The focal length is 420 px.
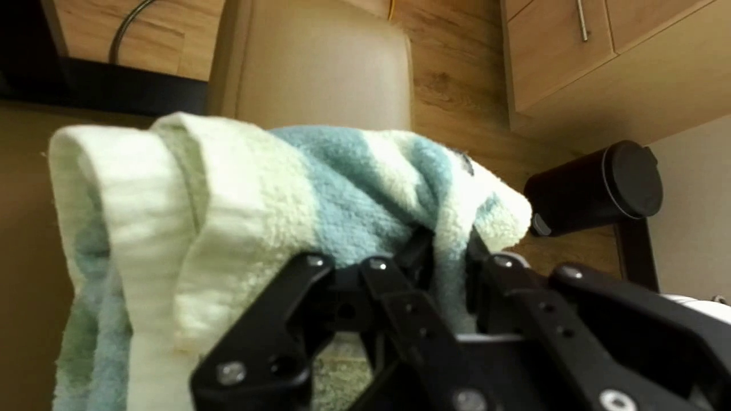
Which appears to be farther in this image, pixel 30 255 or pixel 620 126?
pixel 620 126

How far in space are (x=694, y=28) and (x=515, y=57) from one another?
0.439m

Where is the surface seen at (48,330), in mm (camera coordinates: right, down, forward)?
(-228, 89, 298)

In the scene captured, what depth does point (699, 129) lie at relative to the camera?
1.264 m

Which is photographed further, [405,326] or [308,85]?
[308,85]

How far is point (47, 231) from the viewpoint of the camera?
1.031 feet

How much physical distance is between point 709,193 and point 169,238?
1523 mm

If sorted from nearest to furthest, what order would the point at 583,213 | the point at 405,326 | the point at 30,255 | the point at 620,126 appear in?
the point at 405,326
the point at 30,255
the point at 583,213
the point at 620,126

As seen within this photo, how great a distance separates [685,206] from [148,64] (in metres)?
1.501

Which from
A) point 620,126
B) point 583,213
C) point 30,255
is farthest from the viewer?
point 620,126

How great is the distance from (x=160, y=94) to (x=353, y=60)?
652mm

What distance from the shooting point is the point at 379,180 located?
0.484 ft

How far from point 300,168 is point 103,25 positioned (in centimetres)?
91.0

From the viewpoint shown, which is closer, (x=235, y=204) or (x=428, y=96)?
(x=235, y=204)

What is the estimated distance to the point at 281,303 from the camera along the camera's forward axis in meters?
0.106

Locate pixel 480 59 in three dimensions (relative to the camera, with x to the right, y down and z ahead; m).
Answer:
(0.357, -0.468, 1.333)

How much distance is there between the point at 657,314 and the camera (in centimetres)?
10.4

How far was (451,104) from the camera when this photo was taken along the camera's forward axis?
48.18 inches

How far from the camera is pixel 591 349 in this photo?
85mm

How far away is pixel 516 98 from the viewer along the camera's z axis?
121.0 centimetres

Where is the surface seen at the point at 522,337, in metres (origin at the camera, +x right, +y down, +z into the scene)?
(0.036, 0.031, 0.098)

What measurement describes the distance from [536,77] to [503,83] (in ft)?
0.704

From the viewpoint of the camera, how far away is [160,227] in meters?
0.130
